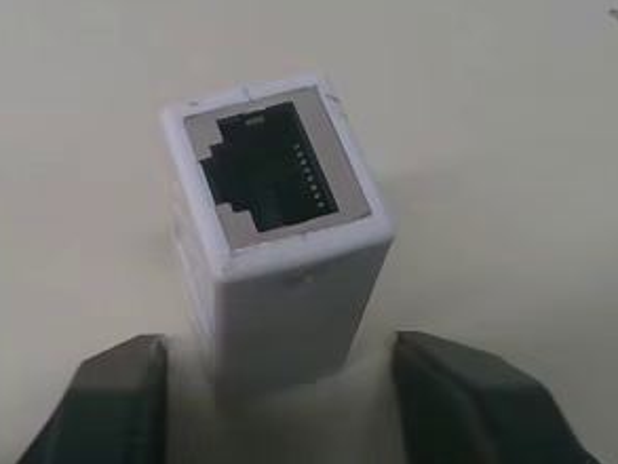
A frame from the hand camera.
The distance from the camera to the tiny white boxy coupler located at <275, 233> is 83 mm.
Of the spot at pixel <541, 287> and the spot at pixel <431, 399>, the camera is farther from the spot at pixel <541, 287>.
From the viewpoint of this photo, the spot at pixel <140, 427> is 76 mm away.
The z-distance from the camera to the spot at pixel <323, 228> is 82 mm.
